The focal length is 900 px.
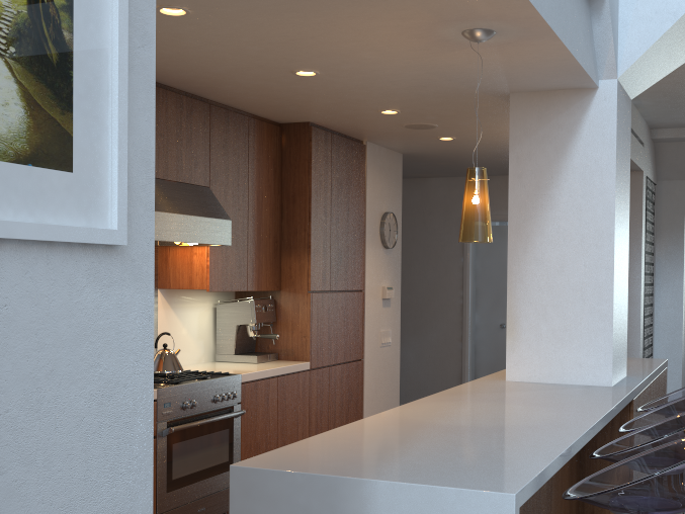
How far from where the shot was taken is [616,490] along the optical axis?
2372 mm

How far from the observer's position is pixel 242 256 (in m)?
5.80

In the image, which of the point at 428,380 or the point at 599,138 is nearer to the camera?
the point at 599,138

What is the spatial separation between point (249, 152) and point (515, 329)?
82.4 inches

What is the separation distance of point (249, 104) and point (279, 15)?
1.95 meters

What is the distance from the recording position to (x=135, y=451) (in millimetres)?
1288

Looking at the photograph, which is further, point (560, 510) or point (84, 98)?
point (560, 510)

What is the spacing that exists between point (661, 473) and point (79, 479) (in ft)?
5.44

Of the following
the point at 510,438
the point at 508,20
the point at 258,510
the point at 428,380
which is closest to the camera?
the point at 258,510

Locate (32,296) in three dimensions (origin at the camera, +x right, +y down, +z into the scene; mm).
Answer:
(-375, 49, 1117)

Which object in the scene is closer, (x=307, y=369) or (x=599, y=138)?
(x=599, y=138)

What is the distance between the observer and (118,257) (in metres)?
1.26

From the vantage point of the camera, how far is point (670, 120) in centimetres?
854

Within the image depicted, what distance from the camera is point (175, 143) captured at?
517 centimetres

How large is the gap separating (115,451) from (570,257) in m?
4.01

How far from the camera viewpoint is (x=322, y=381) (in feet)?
20.7

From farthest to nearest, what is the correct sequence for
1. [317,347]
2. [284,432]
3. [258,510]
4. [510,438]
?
[317,347] > [284,432] > [510,438] > [258,510]

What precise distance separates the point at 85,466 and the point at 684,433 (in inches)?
90.3

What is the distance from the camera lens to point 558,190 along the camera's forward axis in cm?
497

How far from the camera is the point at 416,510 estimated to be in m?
2.50

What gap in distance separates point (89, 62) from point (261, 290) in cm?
485

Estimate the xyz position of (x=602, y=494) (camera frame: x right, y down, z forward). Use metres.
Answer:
(0.72, 0.65, 2.40)

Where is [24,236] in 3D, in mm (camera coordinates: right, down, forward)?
(-371, -23, 1082)
